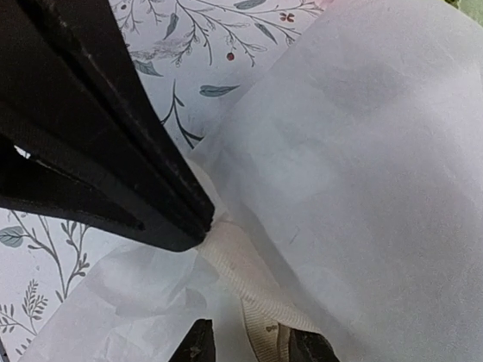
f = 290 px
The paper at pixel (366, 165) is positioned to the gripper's right.
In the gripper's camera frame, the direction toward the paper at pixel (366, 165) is up.
